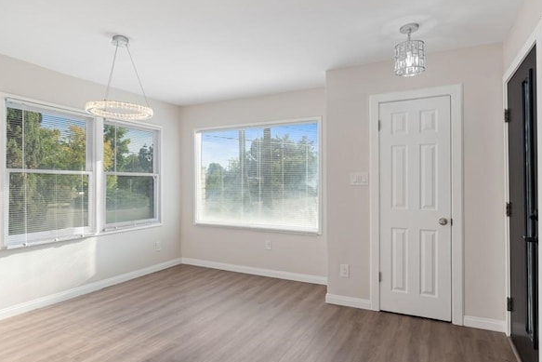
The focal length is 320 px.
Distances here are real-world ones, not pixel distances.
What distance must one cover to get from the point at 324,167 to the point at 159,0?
2.58 meters

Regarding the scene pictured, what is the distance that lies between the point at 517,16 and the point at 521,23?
0.12 metres

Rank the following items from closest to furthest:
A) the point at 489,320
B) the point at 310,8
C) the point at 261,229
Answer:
the point at 310,8
the point at 489,320
the point at 261,229

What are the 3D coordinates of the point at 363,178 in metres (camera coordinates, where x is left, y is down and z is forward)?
(-0.98, -0.03, 3.39)

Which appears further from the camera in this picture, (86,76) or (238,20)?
(86,76)

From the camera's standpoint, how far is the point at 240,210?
15.8 feet

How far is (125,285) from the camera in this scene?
4076 millimetres

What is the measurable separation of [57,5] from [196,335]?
8.98 feet

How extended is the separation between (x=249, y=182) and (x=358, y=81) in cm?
211

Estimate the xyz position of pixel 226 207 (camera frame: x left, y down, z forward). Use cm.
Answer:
(70, 41, 494)

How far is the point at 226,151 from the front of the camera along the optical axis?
4.97 m

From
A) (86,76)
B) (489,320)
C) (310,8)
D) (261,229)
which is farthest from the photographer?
(261,229)

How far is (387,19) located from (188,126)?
3.53m

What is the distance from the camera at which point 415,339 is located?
268cm

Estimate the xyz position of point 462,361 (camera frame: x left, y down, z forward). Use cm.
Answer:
(-140, 132, 234)

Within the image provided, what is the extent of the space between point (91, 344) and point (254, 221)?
102 inches

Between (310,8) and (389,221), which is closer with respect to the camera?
(310,8)

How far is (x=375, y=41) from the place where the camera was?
2840 millimetres

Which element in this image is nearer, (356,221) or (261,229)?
(356,221)

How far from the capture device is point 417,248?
313 centimetres

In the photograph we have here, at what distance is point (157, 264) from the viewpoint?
477 cm

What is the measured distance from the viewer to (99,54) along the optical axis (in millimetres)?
3069

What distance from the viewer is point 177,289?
390cm
